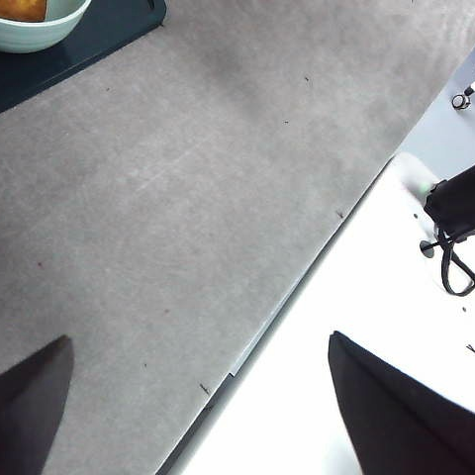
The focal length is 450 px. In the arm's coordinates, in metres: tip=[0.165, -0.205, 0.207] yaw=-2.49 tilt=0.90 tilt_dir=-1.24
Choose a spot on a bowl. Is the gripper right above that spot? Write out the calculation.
Bowl: at (7, 39)
Spot straight below the gripper: (93, 417)
Offset right in the picture ≈ -0.092 m
Offset up in the picture ≈ 0.230 m
Picture right, in the arm's axes = (cos(yaw), sin(yaw)) = (cos(-2.49), sin(-2.49)) = (-0.795, -0.606)
Picture up, in the arm's axes = (-sin(yaw), cos(yaw)) = (0.606, -0.795)
Move = offset right * picture right + offset up * picture up = -0.092 * (-0.795, -0.606) + 0.230 * (0.606, -0.795) = (0.213, -0.127) m
New position = tip + move = (0.165, -0.205) + (0.213, -0.127) = (0.378, -0.332) m
Distance to move = sqrt(0.213^2 + (-0.127)^2) = 0.248 m
Lined up (within 0.02 m)? 0.248 >= 0.02, so no
